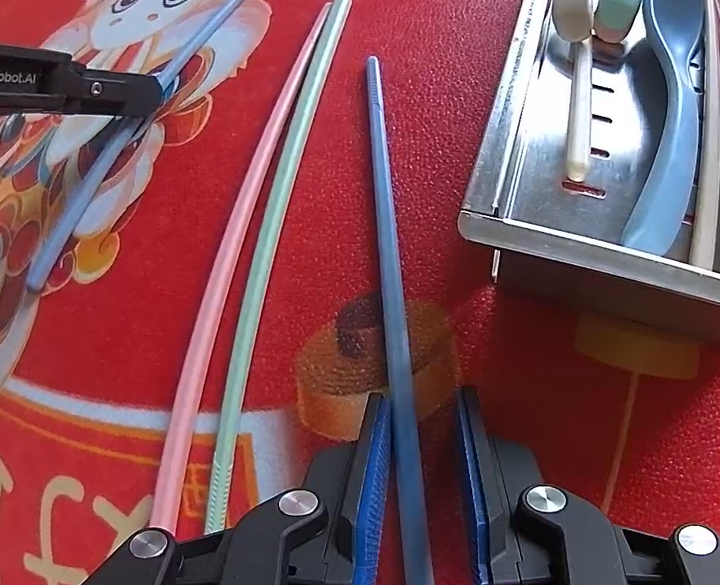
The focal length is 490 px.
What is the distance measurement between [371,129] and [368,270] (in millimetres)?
53

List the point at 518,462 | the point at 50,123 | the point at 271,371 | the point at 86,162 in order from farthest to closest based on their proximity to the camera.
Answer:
the point at 50,123 → the point at 86,162 → the point at 271,371 → the point at 518,462

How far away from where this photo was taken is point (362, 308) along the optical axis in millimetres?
143

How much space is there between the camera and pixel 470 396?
0.12m

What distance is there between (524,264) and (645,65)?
0.387 ft

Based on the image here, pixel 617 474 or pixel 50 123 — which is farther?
pixel 50 123

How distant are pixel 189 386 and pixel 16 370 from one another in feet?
0.32

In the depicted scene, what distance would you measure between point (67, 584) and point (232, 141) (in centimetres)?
17.9

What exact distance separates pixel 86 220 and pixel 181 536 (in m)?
0.13

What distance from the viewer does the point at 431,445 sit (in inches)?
4.90

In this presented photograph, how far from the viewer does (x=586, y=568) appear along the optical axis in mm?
57

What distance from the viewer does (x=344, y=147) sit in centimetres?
16.6

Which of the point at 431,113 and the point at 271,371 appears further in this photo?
the point at 431,113

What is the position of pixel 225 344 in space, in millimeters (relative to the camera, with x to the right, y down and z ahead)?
(-42, 16, 148)

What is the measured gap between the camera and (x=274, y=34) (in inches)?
7.93

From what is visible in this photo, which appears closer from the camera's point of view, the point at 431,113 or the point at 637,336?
the point at 637,336

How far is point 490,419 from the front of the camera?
12.3cm

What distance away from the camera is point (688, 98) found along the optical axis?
12.4 cm

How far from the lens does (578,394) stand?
0.12 meters

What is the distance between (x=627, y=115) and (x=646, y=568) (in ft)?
0.49

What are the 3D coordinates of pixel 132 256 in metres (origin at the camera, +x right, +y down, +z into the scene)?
(-0.087, -0.013, 0.170)

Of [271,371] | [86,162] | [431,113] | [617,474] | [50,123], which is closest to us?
[617,474]

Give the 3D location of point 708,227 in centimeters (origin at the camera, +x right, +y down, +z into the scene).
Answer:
(10.4, -2.0, 11.9)
